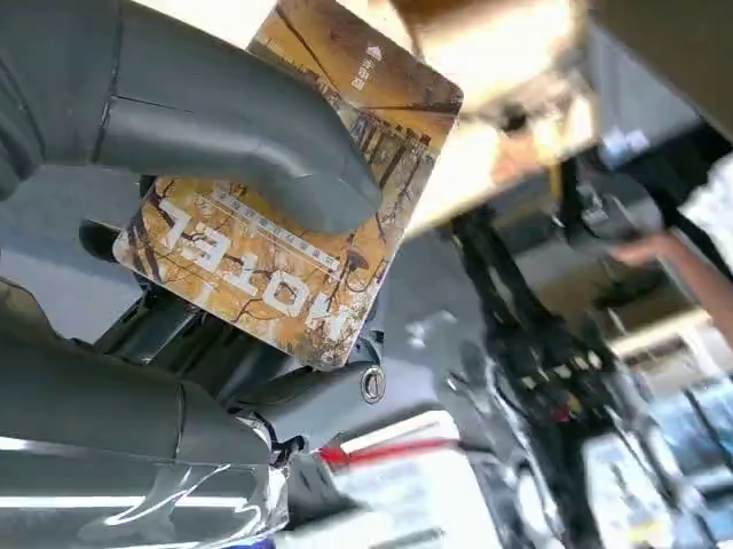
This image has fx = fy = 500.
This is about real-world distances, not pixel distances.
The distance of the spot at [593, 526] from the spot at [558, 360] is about 60.9 centimetres.
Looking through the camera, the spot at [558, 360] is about 204.2 centimetres away.
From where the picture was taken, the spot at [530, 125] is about 46.5 centimetres away.
